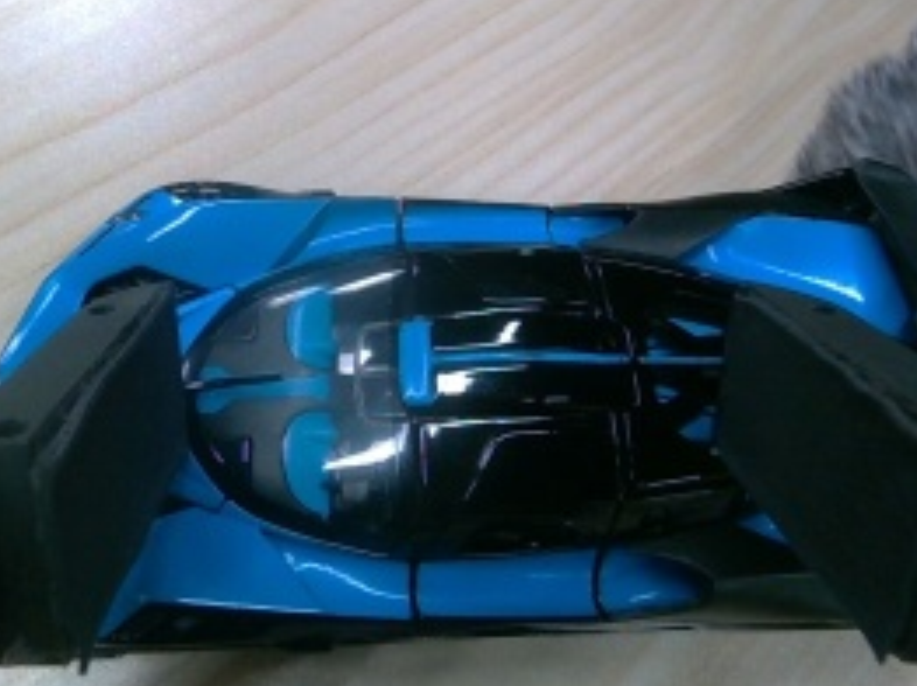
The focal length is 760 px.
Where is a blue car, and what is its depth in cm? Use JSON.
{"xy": [453, 477], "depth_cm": 8.5}
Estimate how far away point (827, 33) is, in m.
0.182
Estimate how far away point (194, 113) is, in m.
0.156
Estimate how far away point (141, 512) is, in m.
0.079
